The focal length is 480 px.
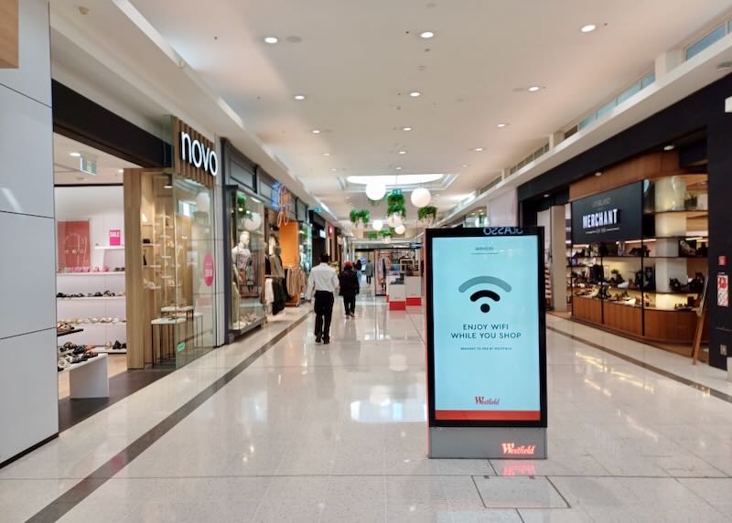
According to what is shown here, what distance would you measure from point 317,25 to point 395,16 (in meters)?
0.91

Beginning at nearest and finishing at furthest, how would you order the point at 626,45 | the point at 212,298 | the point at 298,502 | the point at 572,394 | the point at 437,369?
the point at 298,502
the point at 437,369
the point at 572,394
the point at 626,45
the point at 212,298

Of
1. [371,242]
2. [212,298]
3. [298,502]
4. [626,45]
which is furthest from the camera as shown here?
[371,242]

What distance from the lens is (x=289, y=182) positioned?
44.5ft

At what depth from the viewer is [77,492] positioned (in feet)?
9.82

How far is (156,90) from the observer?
5965 millimetres

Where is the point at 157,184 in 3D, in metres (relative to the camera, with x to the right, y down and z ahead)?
(-3.01, -1.12, 6.88)

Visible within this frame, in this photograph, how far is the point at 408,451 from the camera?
3.53 m

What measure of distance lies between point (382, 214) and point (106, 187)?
19590mm

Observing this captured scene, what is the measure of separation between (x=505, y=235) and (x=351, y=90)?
516cm

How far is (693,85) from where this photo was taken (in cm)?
602

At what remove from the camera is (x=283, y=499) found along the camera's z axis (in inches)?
111

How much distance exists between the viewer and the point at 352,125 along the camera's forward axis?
955cm

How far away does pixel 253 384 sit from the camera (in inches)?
220

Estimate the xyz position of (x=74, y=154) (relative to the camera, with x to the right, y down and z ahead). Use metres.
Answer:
(-3.94, -1.45, 6.44)

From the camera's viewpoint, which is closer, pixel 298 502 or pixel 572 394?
pixel 298 502

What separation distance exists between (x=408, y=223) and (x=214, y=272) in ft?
86.0

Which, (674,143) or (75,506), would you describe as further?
(674,143)

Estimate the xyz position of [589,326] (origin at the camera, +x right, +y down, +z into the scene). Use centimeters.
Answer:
(474, 138, 1007)

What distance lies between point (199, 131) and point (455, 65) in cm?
404

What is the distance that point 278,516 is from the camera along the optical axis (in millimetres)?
2635

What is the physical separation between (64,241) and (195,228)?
3142 millimetres
